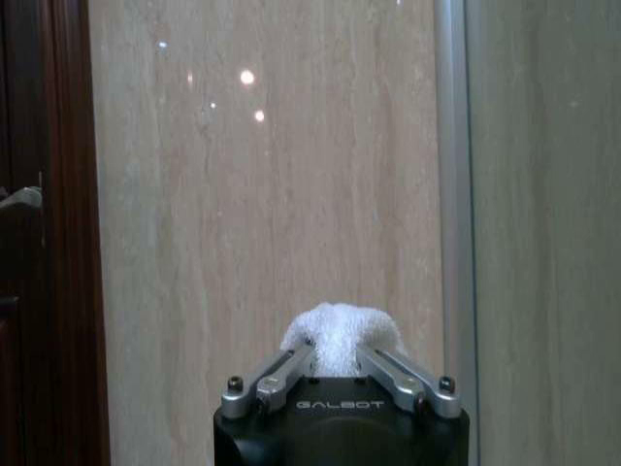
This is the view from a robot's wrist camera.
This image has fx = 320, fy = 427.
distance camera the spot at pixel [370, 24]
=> That's 46.9 cm.
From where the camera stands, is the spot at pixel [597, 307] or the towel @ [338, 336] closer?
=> Going with the towel @ [338, 336].
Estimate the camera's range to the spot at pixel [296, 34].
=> It's 46.0 cm away.
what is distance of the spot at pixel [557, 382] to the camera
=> 48.7 cm from the camera.
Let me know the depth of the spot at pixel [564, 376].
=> 49.1 cm.
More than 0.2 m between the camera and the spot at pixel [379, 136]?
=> Yes.
